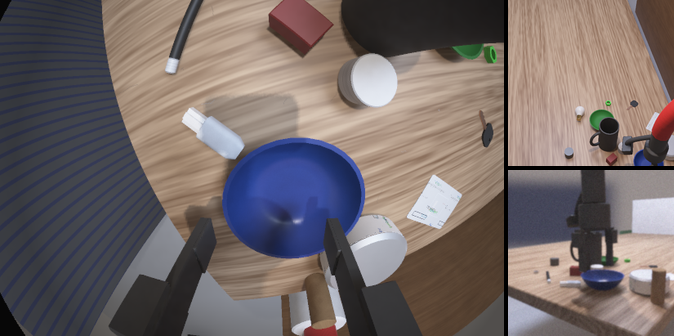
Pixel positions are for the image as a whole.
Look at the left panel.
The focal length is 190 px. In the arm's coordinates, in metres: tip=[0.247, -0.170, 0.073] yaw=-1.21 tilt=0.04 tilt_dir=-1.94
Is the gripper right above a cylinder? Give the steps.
Cylinder: pixel (368, 80)
Where the gripper would land: (269, 195)
Offset right in the image ~ 0.062 m
Offset up in the image ~ 0.087 m
Image right, in the arm's axes = (cos(yaw), sin(yaw)) = (cos(-1.21), sin(-1.21)) = (0.353, -0.936)
Image up, in the arm's axes = (-sin(yaw), cos(yaw)) = (0.936, 0.353)
Move = offset right * image right + offset up * image up = 0.062 * (0.353, -0.936) + 0.087 * (0.936, 0.353) = (0.103, -0.027) m
Target = tip + move = (0.247, -0.170) + (0.103, -0.027) = (0.350, -0.197) m
Length of the move = sqrt(0.103**2 + (-0.027)**2) = 0.106 m
Lined up (within 0.02 m)? 0.106 >= 0.02, so no
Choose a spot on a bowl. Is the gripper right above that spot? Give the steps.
Bowl: pixel (291, 196)
Where the gripper would land: (269, 195)
Offset right in the image ~ 0.018 m
Offset up in the image ~ -0.001 m
Image right, in the arm's axes = (cos(yaw), sin(yaw)) = (cos(-1.21), sin(-1.21)) = (0.353, -0.936)
Image up, in the arm's axes = (-sin(yaw), cos(yaw)) = (0.936, 0.353)
Move = offset right * image right + offset up * image up = 0.018 * (0.353, -0.936) + (-0.001) * (0.936, 0.353) = (0.005, -0.017) m
Target = tip + move = (0.247, -0.170) + (0.005, -0.017) = (0.252, -0.187) m
Length of the move = sqrt(0.005**2 + (-0.017)**2) = 0.018 m
Lined up (within 0.02 m)? 0.018 < 0.02, so yes
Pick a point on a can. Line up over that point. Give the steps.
Can: pixel (372, 250)
Where the gripper would land: (269, 195)
Offset right in the image ~ 0.084 m
Offset up in the image ~ -0.040 m
Image right, in the arm's axes = (cos(yaw), sin(yaw)) = (cos(-1.21), sin(-1.21)) = (0.353, -0.936)
Image up, in the arm's axes = (-sin(yaw), cos(yaw)) = (0.936, 0.353)
Move = offset right * image right + offset up * image up = 0.084 * (0.353, -0.936) + (-0.040) * (0.936, 0.353) = (-0.008, -0.093) m
Target = tip + move = (0.247, -0.170) + (-0.008, -0.093) = (0.239, -0.263) m
Length of the move = sqrt((-0.008)**2 + (-0.093)**2) = 0.093 m
Lined up already (within 0.02 m)? 0.093 >= 0.02, so no
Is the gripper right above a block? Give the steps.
Block: pixel (299, 22)
Where the gripper would land: (269, 195)
Offset right in the image ~ 0.020 m
Offset up in the image ~ 0.119 m
Image right, in the arm's axes = (cos(yaw), sin(yaw)) = (cos(-1.21), sin(-1.21)) = (0.353, -0.936)
Image up, in the arm's axes = (-sin(yaw), cos(yaw)) = (0.936, 0.353)
Move = offset right * image right + offset up * image up = 0.020 * (0.353, -0.936) + 0.119 * (0.936, 0.353) = (0.118, 0.023) m
Target = tip + move = (0.247, -0.170) + (0.118, 0.023) = (0.365, -0.147) m
Length of the move = sqrt(0.118**2 + 0.023**2) = 0.120 m
Lined up (within 0.02 m)? 0.120 >= 0.02, so no
